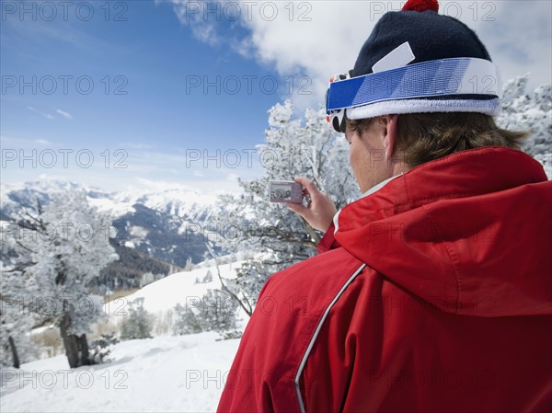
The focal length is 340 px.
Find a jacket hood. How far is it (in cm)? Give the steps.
Location: (462, 233)
Edges: (339, 220), (550, 242)
Size in the image = √((550 - 339)² + (242 - 220)²) = 212 px
Real size ≈ 29.7 cm
Depth = focal length × real size / size in the image = 340 × 29.7 / 212 = 47.6 cm
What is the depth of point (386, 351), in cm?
48.5
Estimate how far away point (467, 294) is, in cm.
46.7
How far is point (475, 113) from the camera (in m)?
0.60
